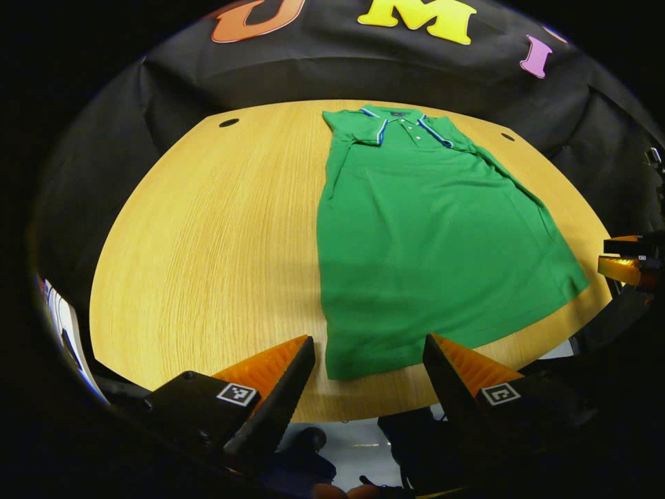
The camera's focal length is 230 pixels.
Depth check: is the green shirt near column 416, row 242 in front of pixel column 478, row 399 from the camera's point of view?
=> No
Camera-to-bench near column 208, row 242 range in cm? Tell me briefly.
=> Roughly 21.6 centimetres.
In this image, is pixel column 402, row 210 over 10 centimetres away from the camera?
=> Yes
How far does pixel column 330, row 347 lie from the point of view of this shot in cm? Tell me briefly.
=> Roughly 15.4 centimetres from the viewpoint.
